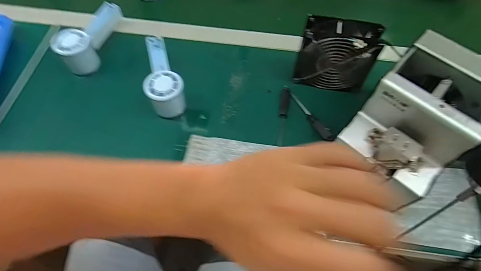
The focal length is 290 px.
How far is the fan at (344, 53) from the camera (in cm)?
47.1
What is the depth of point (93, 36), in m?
0.504
